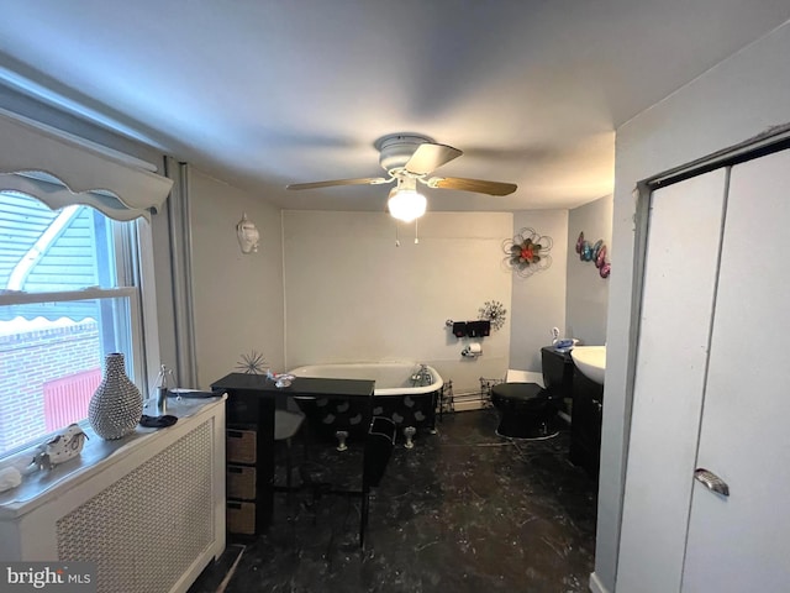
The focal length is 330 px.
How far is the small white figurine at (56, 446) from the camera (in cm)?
108.3
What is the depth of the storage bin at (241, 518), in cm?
185.0
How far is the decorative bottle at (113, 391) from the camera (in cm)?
124.6
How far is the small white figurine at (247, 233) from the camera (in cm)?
258.2
